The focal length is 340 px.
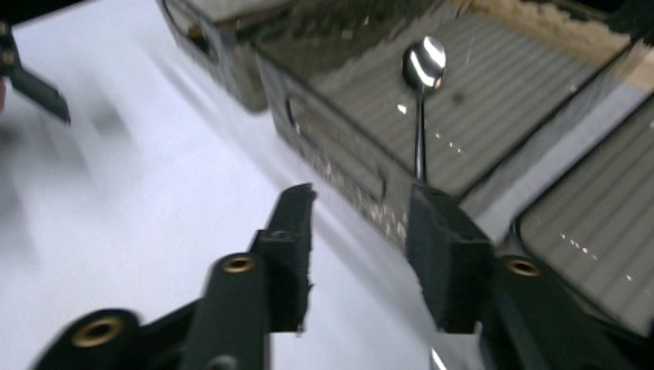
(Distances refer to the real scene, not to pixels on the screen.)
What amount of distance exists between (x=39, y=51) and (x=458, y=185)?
439 mm

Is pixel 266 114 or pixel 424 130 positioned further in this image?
pixel 266 114

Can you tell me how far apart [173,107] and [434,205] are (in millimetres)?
268

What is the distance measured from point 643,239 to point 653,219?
0.057 ft

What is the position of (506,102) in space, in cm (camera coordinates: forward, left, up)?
(26.1, -14.1, 6.4)

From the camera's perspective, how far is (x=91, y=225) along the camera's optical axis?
0.742ft

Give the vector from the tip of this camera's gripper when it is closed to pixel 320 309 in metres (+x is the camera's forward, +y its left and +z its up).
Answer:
(0.071, 0.012, -0.061)

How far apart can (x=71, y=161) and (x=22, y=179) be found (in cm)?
3.6

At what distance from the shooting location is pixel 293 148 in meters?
0.245

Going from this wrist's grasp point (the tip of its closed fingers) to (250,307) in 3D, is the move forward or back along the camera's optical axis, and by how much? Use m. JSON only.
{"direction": "back", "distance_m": 0.057}

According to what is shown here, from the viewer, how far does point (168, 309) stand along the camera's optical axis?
0.623 feet

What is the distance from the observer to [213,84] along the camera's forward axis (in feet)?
0.989

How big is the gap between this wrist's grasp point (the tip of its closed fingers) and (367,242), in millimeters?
96

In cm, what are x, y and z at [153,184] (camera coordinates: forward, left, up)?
(24.2, 12.5, 0.0)

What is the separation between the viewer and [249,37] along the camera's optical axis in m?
0.219

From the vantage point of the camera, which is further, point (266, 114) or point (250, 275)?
point (266, 114)

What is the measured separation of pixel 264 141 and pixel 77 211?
140mm

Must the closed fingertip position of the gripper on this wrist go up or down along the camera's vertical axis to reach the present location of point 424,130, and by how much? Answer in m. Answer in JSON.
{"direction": "up", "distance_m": 0.047}

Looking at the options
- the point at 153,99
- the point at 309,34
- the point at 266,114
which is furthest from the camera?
the point at 153,99

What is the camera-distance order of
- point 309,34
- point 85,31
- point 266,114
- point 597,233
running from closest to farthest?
point 597,233, point 309,34, point 266,114, point 85,31

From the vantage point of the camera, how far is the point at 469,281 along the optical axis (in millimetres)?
70

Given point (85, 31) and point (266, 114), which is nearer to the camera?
point (266, 114)

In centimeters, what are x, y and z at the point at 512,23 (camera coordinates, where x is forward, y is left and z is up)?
(31.6, -17.7, 15.3)

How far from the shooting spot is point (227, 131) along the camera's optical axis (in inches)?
10.46

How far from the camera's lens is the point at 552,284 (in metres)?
0.061

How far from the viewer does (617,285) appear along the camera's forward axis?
179 mm

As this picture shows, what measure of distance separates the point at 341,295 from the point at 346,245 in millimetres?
30
